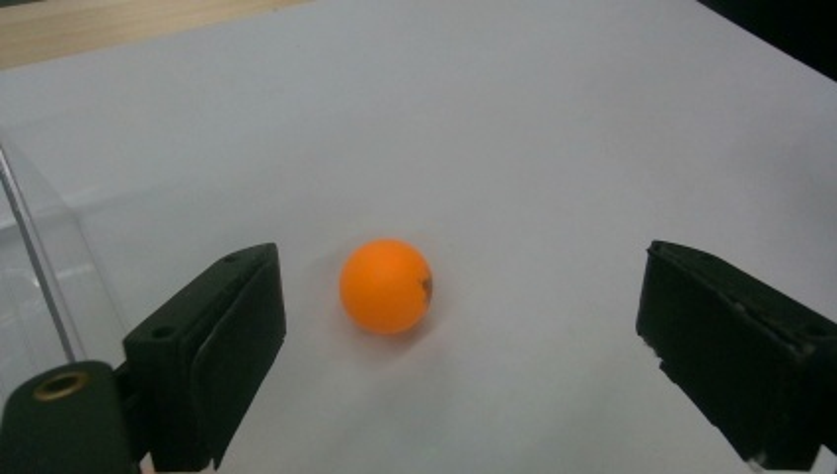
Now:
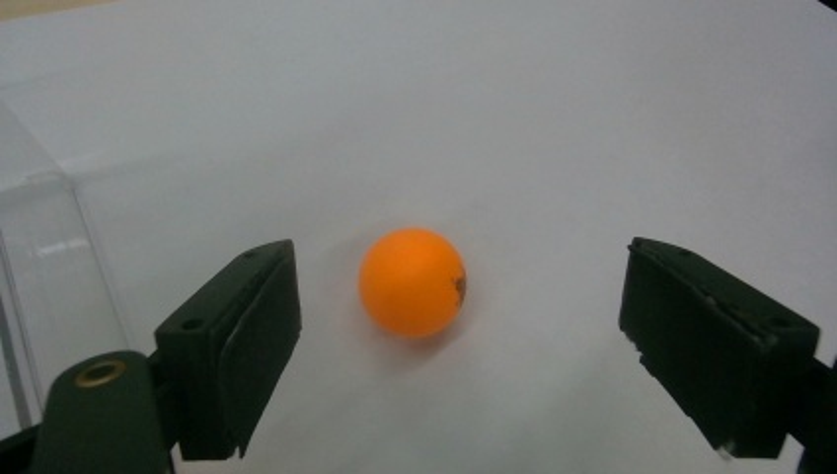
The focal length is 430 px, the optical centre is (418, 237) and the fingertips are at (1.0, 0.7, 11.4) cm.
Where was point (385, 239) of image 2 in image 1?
[362, 251]
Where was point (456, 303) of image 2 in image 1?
[424, 301]
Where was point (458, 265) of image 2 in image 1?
[425, 269]
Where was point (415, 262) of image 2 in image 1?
[388, 269]
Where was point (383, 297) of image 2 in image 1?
[362, 300]
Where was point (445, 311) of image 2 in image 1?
[414, 308]
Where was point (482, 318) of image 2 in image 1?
[453, 315]
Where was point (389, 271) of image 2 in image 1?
[366, 278]
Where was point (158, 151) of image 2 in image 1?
[153, 182]
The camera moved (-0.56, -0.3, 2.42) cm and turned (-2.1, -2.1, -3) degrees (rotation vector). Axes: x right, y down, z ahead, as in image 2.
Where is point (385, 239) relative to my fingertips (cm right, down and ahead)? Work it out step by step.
Match in image 1: (362, 251)
Lens distortion: small
With the camera's turn undone = (362, 251) rotated by (2.1, 2.1, 3) degrees = (378, 233)
Shift in x = 378 − 385 = -7 px, too small to triangulate
Depth by eye ≈ 15.3 cm
Right of the camera = (x − centre x) × depth / focal length = (385 − 418) × 15.3 / 430 = -1.2 cm
Down from the camera = (y − centre y) × depth / focal length = (239 − 237) × 15.3 / 430 = 0.1 cm
From the fingertips = (right, down, depth) − fingertips = (-1.2, 0.1, 15.3) − (1.0, 0.7, 11.4) = (-2.2, -0.6, 3.9) cm
Between the fingers? no
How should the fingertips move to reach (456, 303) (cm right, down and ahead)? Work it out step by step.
Match in image 1: (424, 301)
Lens distortion: small
With the camera's turn undone = (424, 301) rotated by (2.1, 2.1, 3) degrees = (437, 286)
Shift in x = 437 − 456 = -19 px
Pixels from centre = 437 − 418 = 19 px
Depth = (focal length × move right − pixels from centre × move ahead) / shift = (430 × (-0.56) − 19 × 2.42) / (-19) = (-240.8 − 45.98) / (-19) = -286.78 / (-19) = 15.1 cm
Right of the camera = (x − centre x) × depth / focal length = (456 − 418) × 15.1 / 430 = 1.3 cm
Down from the camera = (y − centre y) × depth / focal length = (303 − 237) × 15.1 / 430 = 2.3 cm
From the fingertips = (right, down, depth) − fingertips = (1.3, 2.3, 15.1) − (1.0, 0.7, 11.4) = (0.3, 1.6, 3.7) cm
Between the fingers? no
